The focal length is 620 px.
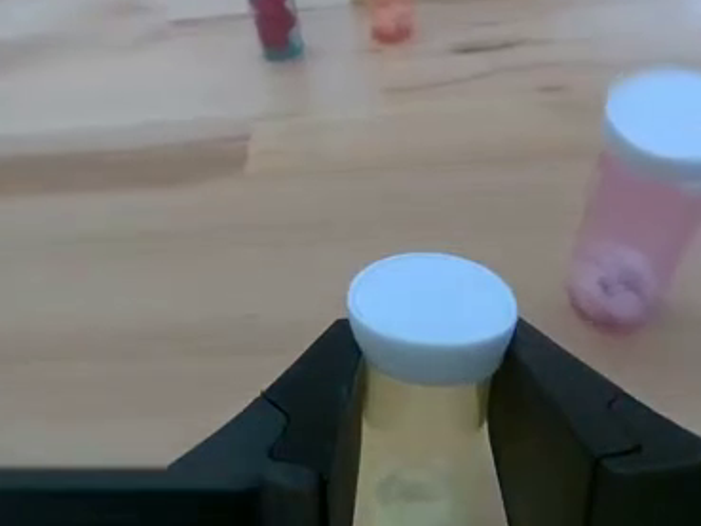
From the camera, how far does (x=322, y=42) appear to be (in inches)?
12.79

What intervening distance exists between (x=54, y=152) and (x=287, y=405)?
0.266 meters

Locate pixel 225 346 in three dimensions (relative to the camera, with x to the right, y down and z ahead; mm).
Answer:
(-44, 29, 217)

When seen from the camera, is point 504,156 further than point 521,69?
No

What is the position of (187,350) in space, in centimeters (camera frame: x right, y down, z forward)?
(-5.7, 3.1, 21.7)

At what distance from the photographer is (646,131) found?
11.1 centimetres

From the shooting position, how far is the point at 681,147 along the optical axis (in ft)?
0.354

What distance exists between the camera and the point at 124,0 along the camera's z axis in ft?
1.220

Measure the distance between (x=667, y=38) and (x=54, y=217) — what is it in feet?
0.984

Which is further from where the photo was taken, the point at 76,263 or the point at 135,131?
the point at 135,131

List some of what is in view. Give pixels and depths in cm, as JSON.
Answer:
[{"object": "yellow pill bottle", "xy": [430, 392], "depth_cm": 9.3}]

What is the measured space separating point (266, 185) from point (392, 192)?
5.4 cm

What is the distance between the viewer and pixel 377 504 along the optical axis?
112 millimetres

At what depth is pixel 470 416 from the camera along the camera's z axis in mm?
98

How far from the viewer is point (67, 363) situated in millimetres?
219

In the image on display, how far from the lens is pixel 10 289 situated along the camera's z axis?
243 mm

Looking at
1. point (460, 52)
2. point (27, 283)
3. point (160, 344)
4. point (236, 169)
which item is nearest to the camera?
point (160, 344)

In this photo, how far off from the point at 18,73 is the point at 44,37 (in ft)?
0.116
